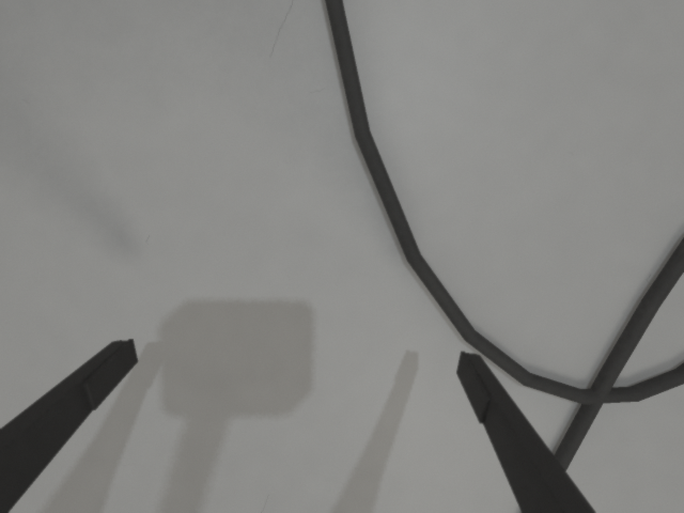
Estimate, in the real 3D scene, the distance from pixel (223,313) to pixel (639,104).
16.4 cm
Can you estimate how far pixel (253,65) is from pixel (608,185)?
13.1 cm
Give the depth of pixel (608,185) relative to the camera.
11.8 cm
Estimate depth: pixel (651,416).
13.3 cm
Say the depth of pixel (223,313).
12.0 cm
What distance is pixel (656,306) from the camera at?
12.0 cm
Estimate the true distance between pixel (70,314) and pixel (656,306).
21.2 cm
